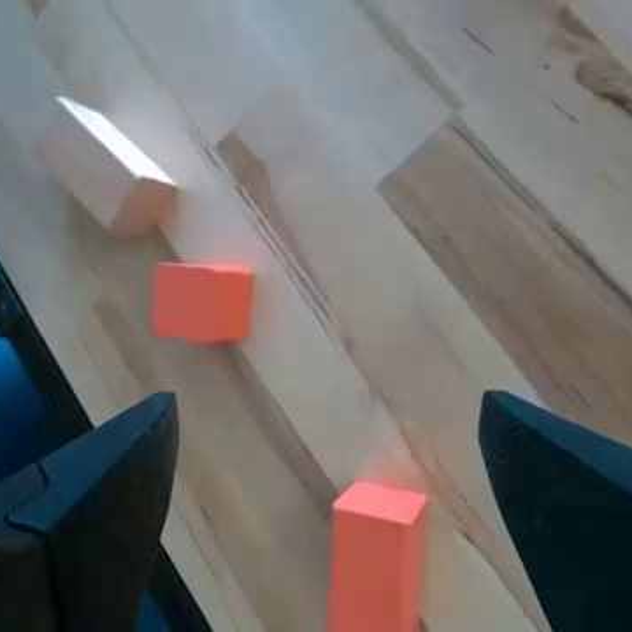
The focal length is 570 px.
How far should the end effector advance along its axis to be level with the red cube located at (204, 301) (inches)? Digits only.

4.7

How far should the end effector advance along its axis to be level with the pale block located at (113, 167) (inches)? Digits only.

6.0

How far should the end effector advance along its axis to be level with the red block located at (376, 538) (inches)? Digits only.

2.4

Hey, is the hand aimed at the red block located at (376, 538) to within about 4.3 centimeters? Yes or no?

no

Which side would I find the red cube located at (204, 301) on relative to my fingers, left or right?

left

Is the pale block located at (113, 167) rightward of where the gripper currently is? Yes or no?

no

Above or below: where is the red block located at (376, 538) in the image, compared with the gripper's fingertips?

below

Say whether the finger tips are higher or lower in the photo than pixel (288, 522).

higher

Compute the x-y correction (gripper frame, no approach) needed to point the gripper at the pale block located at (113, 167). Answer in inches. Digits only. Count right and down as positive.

-3.2, -1.2

